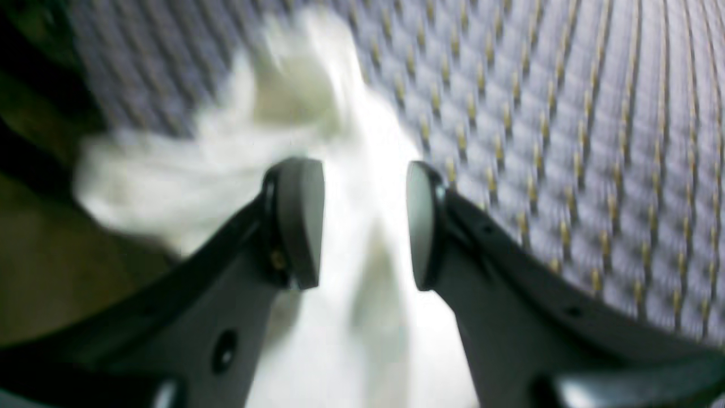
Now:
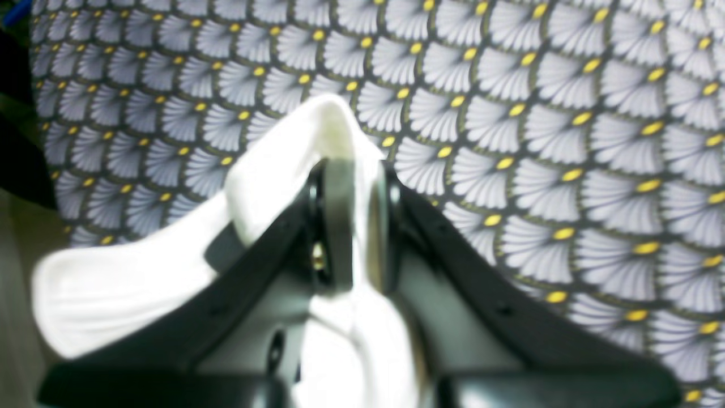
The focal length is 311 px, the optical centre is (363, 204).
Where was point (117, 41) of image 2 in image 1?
out of view
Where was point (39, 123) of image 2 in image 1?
[76, 51]
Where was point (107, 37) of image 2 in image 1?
out of view
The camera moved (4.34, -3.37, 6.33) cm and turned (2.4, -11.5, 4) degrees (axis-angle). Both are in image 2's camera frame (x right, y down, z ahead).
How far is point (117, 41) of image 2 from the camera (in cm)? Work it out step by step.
Match in image 1: out of view, so can't triangulate
Depth: about 19.5 cm
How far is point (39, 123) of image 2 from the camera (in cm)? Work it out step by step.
Match in image 1: (76, 51)
Lens distortion: small
With the camera's turn undone = (76, 51) rotated by (-2.4, 11.5, -4) degrees = (171, 102)
Disparity in x = 171 - 39 = 132 px
Pixels from centre = 171 - 363 = -192 px
Depth = (focal length * move right - pixels from centre * move ahead) / disparity = (311 * 4.34 - (-192) * 6.33) / 132 = (1349.74 - (-1215.36)) / 132 = 2565.1 / 132 = 19.4 cm
